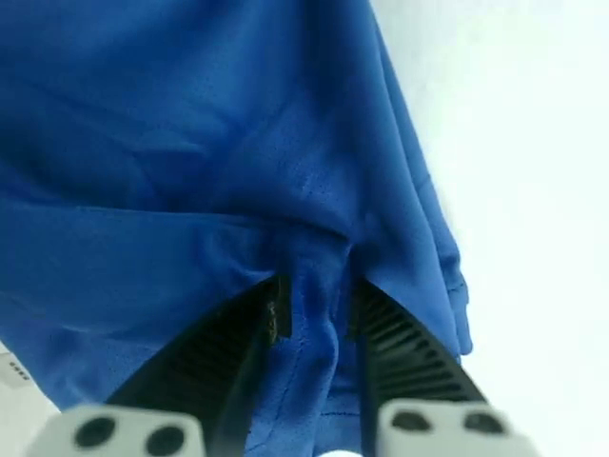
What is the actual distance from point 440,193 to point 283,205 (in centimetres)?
5.4

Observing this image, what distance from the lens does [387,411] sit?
77 millimetres

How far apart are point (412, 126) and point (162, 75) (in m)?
0.071

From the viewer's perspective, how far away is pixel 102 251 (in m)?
0.121

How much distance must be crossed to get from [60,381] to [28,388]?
4.1cm

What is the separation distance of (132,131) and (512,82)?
111 mm

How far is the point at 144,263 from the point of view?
0.406ft

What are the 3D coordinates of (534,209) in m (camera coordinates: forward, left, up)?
(0.145, -0.075, 0.006)

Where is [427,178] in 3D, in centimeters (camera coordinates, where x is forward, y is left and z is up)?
(13.5, -3.6, 1.6)

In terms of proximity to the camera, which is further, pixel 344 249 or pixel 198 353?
pixel 344 249

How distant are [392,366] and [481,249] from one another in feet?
0.242

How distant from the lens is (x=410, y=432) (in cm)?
7.3

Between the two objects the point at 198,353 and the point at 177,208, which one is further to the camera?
the point at 177,208

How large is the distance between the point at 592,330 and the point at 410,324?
0.332 ft

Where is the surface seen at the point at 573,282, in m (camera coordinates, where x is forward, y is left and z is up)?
(0.156, -0.094, -0.019)

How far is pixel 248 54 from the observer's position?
0.112 m

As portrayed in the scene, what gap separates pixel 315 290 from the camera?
5.21 inches

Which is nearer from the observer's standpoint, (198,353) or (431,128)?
(198,353)

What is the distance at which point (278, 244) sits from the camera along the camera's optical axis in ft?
0.425

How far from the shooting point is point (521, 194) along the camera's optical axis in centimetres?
14.3

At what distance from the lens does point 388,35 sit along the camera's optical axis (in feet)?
0.406
